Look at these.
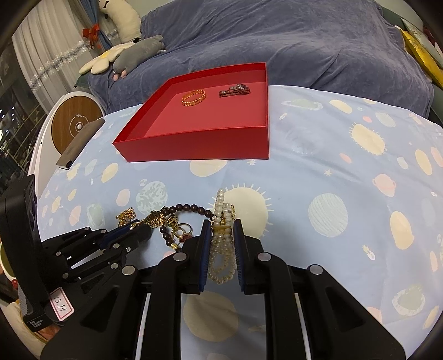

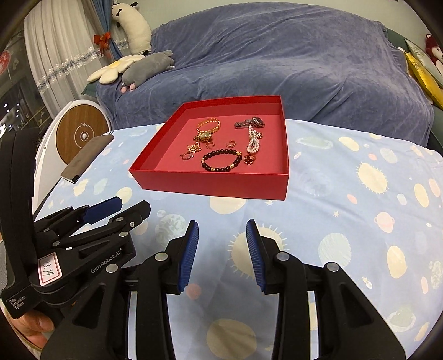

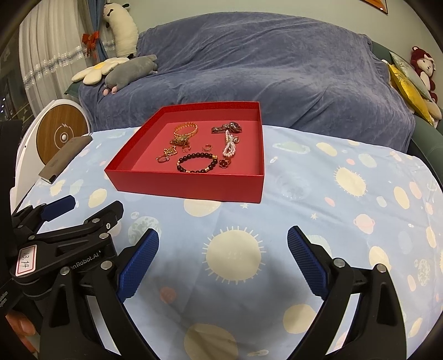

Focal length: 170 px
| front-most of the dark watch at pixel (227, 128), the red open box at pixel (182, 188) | The red open box |
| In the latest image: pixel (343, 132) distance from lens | 64.2 cm |
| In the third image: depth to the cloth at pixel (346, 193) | 21.3 cm |
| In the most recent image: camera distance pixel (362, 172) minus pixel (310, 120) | -43.1 cm |
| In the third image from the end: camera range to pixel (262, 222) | 16.1 cm |
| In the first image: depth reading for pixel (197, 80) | 35.7 cm |
